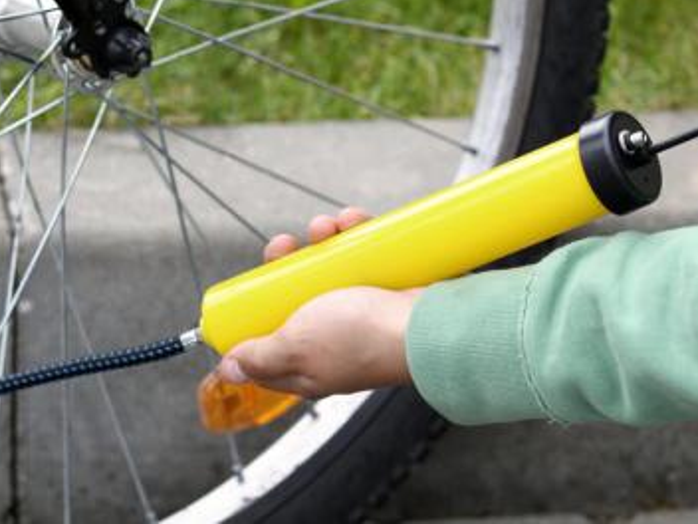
the pump barrel longest visible dimension: 0.23 m
the pump barrel physical width: 0.04 m
width of the sleeve cuff in scene: 0.07 m
